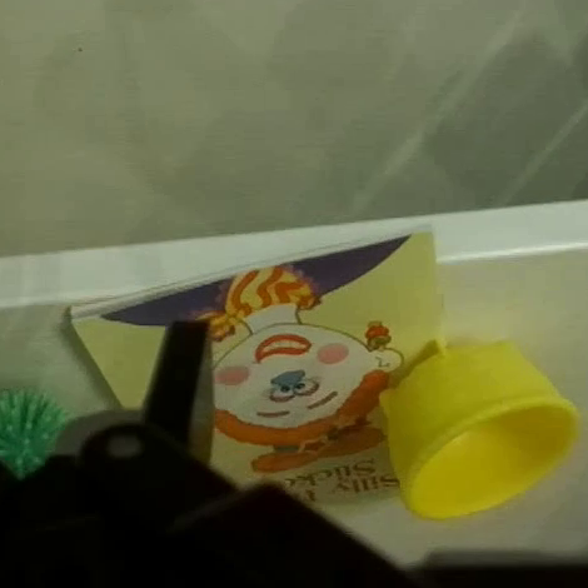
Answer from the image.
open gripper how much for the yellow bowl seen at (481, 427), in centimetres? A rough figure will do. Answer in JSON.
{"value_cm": 5}
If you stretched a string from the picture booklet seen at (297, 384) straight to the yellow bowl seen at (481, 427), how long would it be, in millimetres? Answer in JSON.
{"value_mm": 59}
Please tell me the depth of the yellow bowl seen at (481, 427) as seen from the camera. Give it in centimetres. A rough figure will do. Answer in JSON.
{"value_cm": 28}
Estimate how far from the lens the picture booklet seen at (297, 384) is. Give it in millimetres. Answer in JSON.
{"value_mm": 292}
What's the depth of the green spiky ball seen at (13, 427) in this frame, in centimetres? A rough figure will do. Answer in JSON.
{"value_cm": 26}
